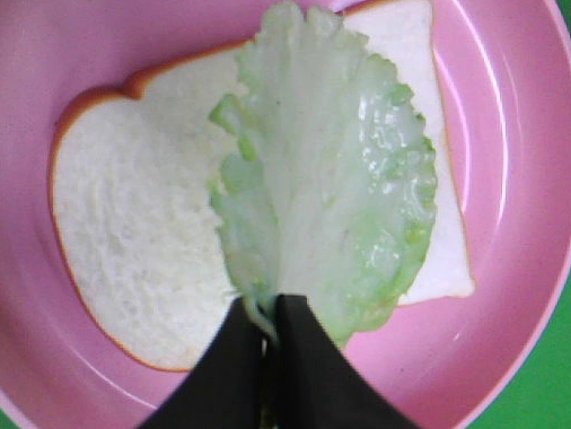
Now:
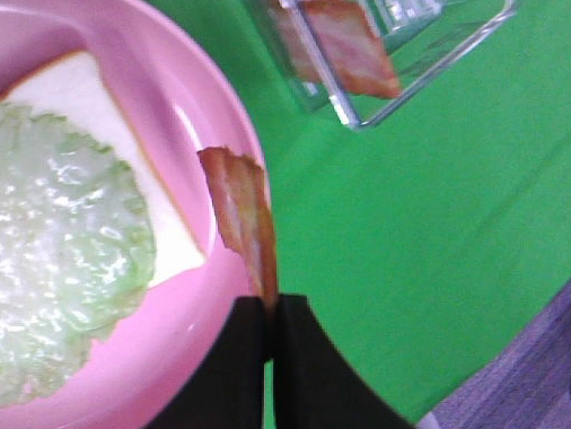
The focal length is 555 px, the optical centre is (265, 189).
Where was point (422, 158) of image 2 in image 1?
out of view
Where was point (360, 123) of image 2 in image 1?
out of view
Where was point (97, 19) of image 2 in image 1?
out of view
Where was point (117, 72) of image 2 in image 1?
[444, 32]
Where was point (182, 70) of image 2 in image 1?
[522, 46]
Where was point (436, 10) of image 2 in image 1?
out of view
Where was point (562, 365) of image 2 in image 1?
out of view
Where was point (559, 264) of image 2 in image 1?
out of view
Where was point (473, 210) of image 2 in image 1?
out of view
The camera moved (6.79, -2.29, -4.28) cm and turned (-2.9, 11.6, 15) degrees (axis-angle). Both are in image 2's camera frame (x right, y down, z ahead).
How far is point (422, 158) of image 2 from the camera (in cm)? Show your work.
Match in image 1: out of view, so can't triangulate
Depth by eye ≈ 35.2 cm
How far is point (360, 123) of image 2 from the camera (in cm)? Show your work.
Match in image 1: out of view, so can't triangulate
Depth by eye ≈ 26.8 cm
